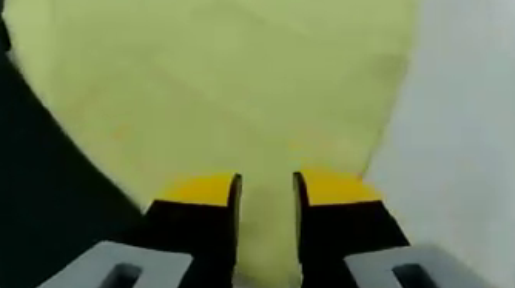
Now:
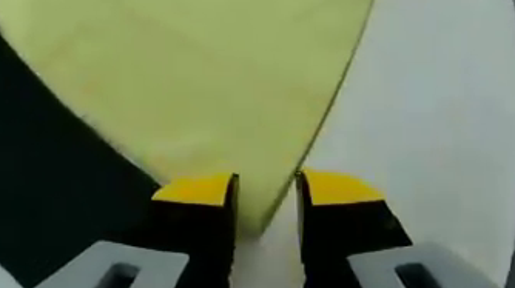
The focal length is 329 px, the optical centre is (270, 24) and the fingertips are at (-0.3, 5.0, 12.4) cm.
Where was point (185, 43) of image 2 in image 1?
[217, 110]
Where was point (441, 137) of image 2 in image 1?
[456, 204]
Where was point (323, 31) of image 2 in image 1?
[354, 105]
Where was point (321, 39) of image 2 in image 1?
[351, 112]
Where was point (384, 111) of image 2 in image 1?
[408, 184]
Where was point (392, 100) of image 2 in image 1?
[415, 174]
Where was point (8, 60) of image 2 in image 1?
[28, 104]
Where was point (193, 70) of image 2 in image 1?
[224, 138]
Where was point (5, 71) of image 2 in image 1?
[24, 114]
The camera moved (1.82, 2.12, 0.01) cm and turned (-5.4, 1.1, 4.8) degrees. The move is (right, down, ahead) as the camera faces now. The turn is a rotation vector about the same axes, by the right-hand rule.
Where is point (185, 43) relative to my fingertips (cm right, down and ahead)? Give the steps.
Match in image 1: (217, 110)
Lens distortion: small
Without the rotation = (217, 110) rotated by (5.4, -1.1, -4.8) degrees = (218, 82)
Disparity in y = 82 - 43 = 39 px
Pixels from centre = 82 - 24 = 58 px
Depth = (focal length · move down - pixels from centre · move ahead) / disparity = (329 · 2.12 - 58 · 0.01) / 39 = (697.48 - 0.58) / 39 = 696.9 / 39 = 17.9 cm
Right of the camera = (x - centre x) · depth / focal length = (185 - 270) · 17.9 / 329 = -4.6 cm
Down from the camera = (y - centre y) · depth / focal length = (43 - 24) · 17.9 / 329 = 1.0 cm
From the fingertips = (right, down, depth) - fingertips = (-4.6, 1.0, 17.9) - (-0.3, 5.0, 12.4) = (-4.3, -4.0, 5.5) cm
Would closing now pinch that exact spot? no
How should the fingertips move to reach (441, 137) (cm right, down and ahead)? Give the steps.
Match in image 1: (456, 204)
Lens distortion: too large to triangulate
Estimated depth ≈ 14.6 cm
Right of the camera ≈ 8.9 cm
Down from the camera ≈ 5.9 cm
From the fingertips = (right, down, depth) - fingertips = (8.9, 5.9, 14.6) - (-0.3, 5.0, 12.4) = (9.2, 0.9, 2.2) cm
Would closing now pinch that exact spot? no
